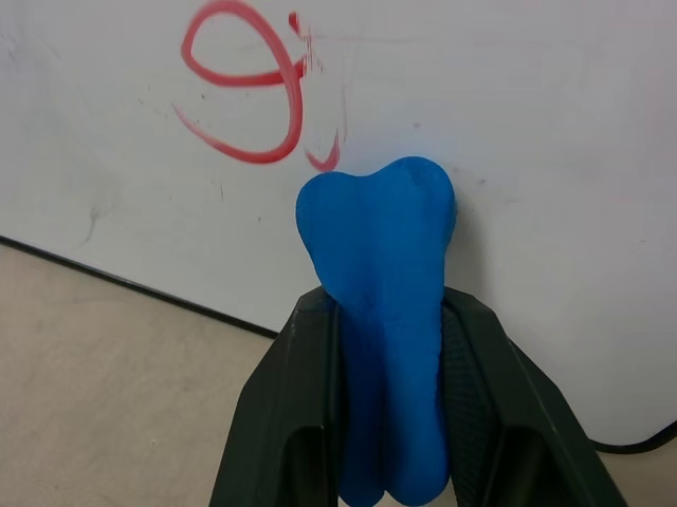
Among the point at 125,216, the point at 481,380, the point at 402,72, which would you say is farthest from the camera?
the point at 125,216

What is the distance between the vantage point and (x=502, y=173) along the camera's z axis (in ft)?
0.303

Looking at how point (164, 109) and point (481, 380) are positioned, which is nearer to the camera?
point (481, 380)

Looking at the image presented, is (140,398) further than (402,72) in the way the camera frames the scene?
Yes

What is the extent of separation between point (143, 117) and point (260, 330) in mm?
79

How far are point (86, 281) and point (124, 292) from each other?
0.017 meters

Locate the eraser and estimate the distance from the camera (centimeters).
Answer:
[383, 306], 8.0 centimeters

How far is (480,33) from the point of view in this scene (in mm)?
79

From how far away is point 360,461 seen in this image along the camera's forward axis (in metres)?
0.079

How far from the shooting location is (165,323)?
0.156m

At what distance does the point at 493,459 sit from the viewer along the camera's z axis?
0.062 m

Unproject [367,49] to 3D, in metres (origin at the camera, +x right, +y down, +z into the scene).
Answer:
(0.007, -0.043, 0.088)

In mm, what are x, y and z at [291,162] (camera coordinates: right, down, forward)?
(-11, -24, 110)

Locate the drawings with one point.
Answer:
(249,80)

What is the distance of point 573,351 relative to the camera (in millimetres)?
110

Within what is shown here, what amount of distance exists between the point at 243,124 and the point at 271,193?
0.020 metres

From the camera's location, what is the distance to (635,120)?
0.262 feet

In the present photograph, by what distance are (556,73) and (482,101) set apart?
0.014m

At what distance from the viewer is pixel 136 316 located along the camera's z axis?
0.158 m
